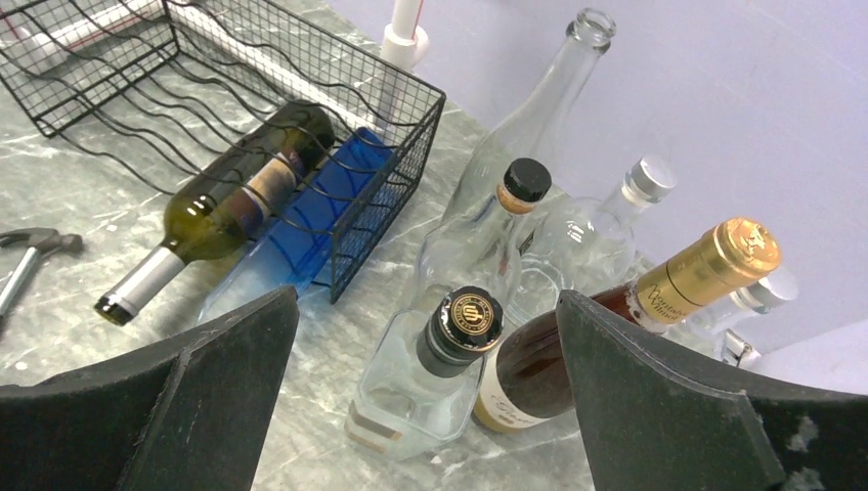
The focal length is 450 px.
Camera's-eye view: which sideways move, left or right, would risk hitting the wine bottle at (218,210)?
Left

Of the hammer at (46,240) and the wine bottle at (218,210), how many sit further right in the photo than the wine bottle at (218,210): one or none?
None

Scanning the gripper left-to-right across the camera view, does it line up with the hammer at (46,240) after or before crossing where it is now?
Before

